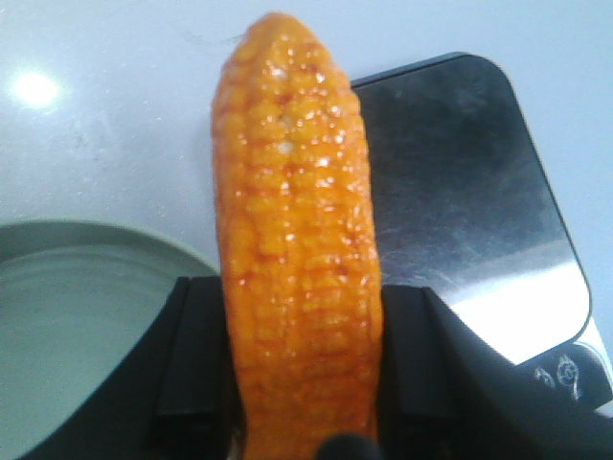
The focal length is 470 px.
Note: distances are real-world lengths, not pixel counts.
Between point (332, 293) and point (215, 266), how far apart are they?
0.360 ft

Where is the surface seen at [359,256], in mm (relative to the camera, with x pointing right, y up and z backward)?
(11, -10, -94)

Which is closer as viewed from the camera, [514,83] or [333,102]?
[333,102]

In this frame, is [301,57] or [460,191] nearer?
[301,57]

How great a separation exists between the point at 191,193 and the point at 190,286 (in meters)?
0.13

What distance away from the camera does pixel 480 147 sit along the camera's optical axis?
219mm

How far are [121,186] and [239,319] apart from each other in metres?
0.15

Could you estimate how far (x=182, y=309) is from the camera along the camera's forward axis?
0.10m

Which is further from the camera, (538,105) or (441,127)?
(538,105)

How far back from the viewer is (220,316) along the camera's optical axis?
0.10m

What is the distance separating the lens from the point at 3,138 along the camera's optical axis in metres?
0.21

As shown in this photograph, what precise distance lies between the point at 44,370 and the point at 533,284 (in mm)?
213

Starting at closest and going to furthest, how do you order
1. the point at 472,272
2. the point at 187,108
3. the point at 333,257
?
the point at 333,257
the point at 472,272
the point at 187,108

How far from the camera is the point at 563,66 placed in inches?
11.20

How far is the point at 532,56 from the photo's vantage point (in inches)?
11.06

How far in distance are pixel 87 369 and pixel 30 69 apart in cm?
13.9

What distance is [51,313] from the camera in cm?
19.6

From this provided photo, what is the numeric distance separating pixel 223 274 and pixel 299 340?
20mm

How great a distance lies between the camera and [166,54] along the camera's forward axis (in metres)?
0.23

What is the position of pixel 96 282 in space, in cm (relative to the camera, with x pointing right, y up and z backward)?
(-8.9, -3.1, -20.0)

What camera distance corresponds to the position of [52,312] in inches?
7.74

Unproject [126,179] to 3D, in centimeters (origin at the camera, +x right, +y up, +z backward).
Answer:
(-8.4, 1.3, -22.0)

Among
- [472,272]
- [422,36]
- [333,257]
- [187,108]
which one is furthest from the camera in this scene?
[422,36]
